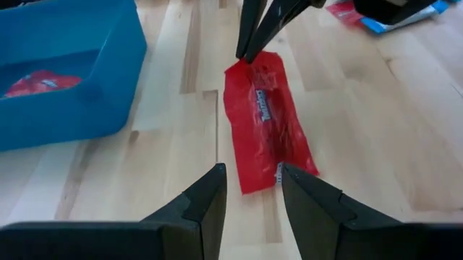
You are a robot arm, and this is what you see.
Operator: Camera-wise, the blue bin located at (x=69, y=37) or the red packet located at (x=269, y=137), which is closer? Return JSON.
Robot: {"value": "red packet"}
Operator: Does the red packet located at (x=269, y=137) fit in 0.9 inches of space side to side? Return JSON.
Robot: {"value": false}
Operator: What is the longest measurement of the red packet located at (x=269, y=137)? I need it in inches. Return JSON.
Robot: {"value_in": 4}
